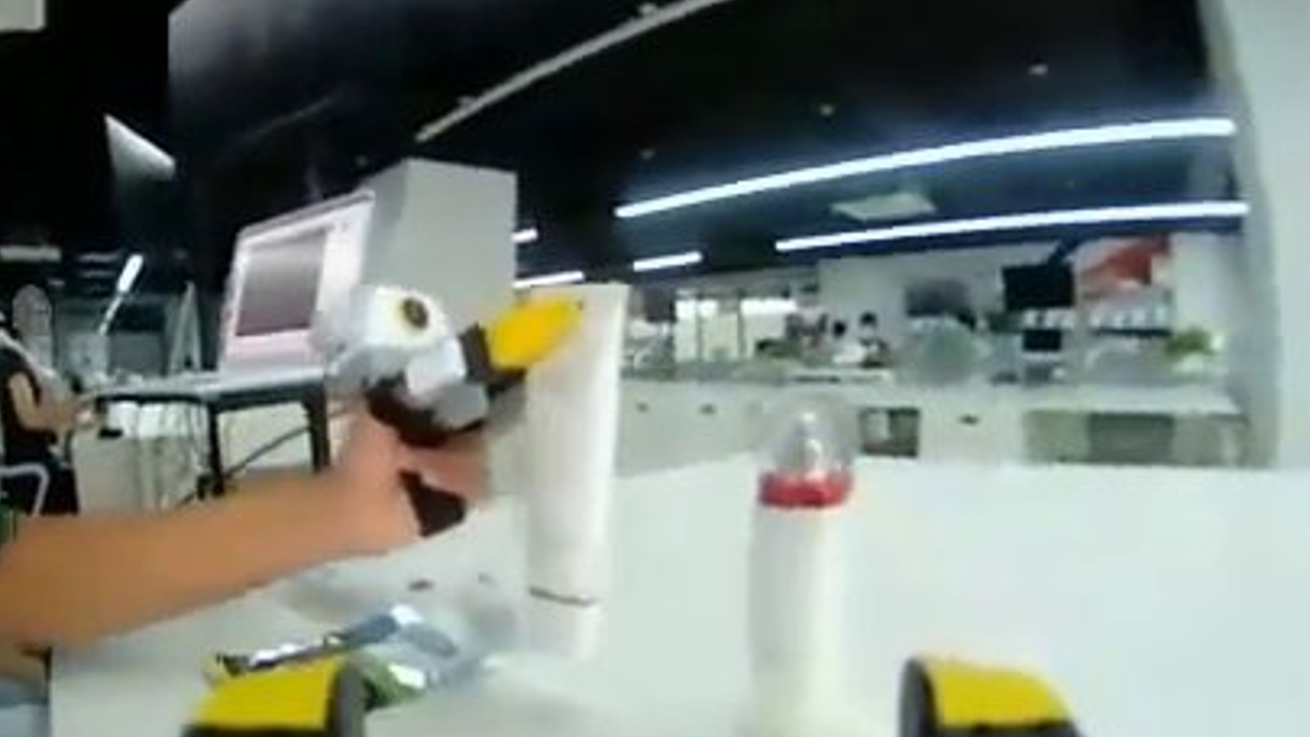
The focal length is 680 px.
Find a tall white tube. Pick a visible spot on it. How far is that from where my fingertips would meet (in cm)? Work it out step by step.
Where the fingertips would meet: at (685, 655), depth ≈ 12.8 cm
Tall white tube: at (574, 389), depth ≈ 30.9 cm
Ahead = object depth - fingertip depth = 30.9 - 12.8 = 18.1 cm
Right of the fingertips ≈ -3.6 cm
Down from the fingertips ≈ -5.0 cm
Straight-line distance = sqrt(ahead^2 + right^2 + down^2) = sqrt(18.1^2 + (-3.6)^2 + (-5.0)^2) = 19.1 cm
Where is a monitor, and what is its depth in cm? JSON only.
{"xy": [299, 260], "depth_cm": 91.1}
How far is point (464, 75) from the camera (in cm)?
374.4
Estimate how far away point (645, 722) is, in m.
0.31
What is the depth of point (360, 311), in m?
0.38
